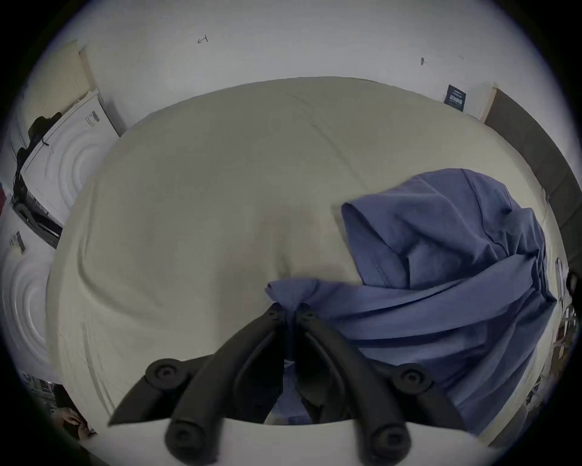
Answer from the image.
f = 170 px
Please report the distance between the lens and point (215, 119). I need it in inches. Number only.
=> 11.1
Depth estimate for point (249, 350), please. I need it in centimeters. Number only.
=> 6.2
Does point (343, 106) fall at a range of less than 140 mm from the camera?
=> no
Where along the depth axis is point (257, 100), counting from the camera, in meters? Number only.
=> 0.326
